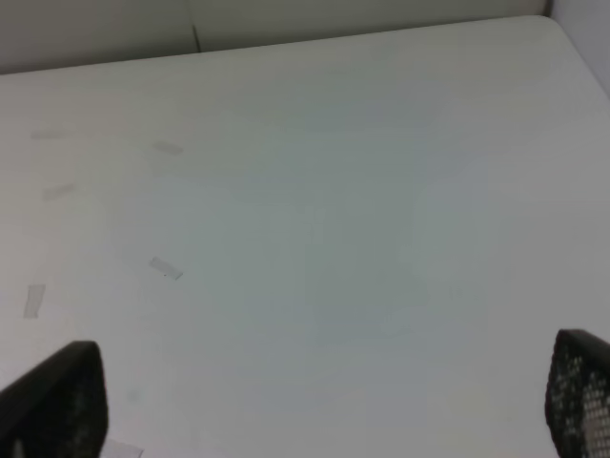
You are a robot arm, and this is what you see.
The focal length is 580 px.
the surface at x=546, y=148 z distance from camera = 595 mm
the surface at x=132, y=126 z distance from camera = 659 mm
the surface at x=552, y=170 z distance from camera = 574 mm
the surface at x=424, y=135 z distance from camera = 619 mm
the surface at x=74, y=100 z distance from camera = 698 mm
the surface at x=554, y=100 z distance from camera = 644 mm
